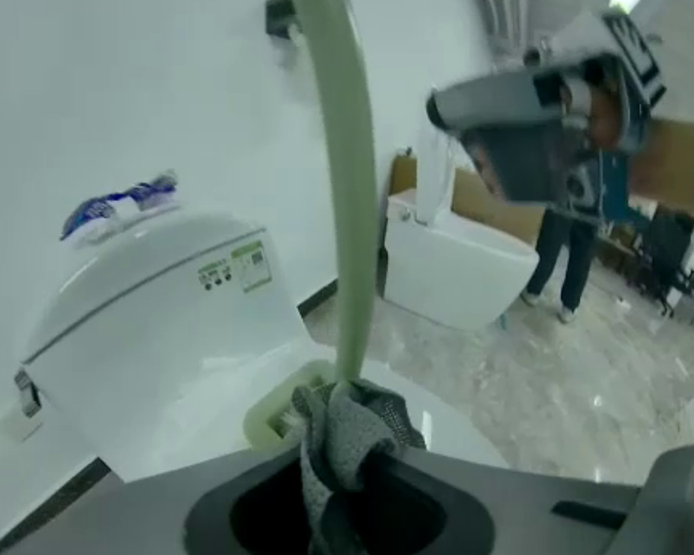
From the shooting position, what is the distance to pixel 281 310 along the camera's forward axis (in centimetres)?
41.3

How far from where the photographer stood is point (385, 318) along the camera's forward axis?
1.111 meters

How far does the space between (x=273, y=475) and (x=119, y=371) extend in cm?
28.7

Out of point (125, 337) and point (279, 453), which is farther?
point (125, 337)

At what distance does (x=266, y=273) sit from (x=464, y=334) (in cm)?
99.2

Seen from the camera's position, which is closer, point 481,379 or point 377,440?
point 377,440

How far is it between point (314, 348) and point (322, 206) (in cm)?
66.6

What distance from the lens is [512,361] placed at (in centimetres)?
93.1

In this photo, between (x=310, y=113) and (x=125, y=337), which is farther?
(x=310, y=113)

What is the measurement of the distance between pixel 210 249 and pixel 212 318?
0.100 metres

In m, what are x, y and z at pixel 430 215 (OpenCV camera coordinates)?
(0.327, -0.248, 0.947)

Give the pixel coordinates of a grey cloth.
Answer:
(340,451)

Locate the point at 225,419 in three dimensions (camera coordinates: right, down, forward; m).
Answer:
(-0.166, 0.190, 0.269)

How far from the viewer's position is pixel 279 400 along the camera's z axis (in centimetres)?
15.5

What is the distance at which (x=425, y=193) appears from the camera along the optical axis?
927mm

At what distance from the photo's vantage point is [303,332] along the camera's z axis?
45.6cm

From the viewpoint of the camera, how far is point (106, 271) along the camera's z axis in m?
0.190

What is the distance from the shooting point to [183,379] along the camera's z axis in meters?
0.286
